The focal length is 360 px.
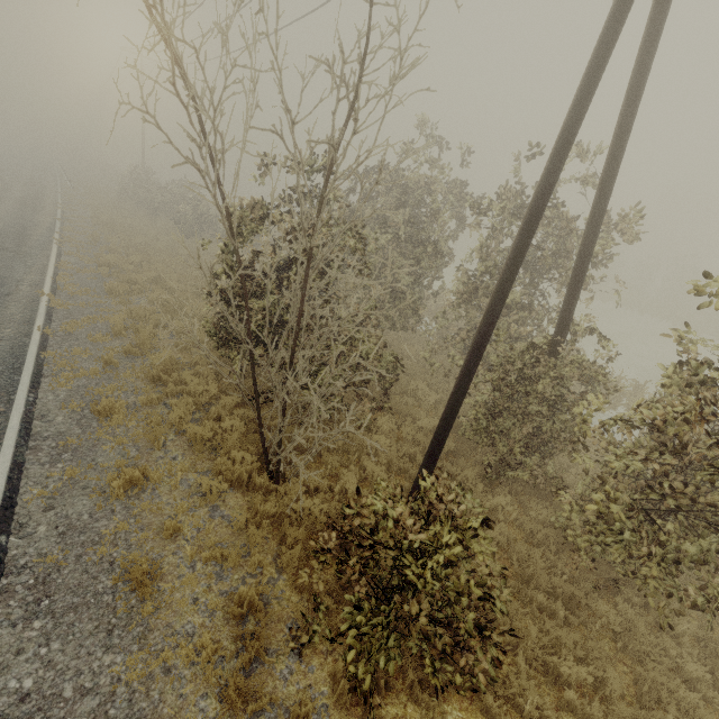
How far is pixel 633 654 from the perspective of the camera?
225 inches

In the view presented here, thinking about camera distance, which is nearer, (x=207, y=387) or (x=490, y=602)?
(x=490, y=602)

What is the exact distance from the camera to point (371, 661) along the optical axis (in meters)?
3.91

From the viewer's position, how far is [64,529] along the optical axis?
18.4 feet

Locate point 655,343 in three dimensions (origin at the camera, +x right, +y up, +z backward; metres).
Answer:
(21.89, 1.20, -26.58)

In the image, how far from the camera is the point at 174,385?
9.55 m

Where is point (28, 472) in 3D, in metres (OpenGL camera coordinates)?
(-5.84, -1.99, -6.35)

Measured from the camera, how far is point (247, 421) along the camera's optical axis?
346 inches

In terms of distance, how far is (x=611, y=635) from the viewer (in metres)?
5.76

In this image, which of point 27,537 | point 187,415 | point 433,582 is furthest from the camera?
point 187,415

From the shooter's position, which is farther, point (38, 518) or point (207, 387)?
point (207, 387)

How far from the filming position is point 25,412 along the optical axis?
24.5ft

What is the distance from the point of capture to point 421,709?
14.7ft

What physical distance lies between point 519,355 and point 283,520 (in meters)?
5.71

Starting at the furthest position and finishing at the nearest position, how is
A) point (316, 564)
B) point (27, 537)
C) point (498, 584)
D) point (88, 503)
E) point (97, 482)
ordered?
point (97, 482), point (88, 503), point (27, 537), point (316, 564), point (498, 584)

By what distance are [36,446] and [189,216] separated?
71.3 ft

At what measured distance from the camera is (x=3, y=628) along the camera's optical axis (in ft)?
14.4

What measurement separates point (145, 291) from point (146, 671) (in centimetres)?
1417

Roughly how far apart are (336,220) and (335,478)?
5.50 meters

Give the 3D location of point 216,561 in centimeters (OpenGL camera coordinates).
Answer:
(-225, -316, -564)

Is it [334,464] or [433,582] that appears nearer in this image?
[433,582]

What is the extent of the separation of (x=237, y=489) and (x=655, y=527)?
6.71m
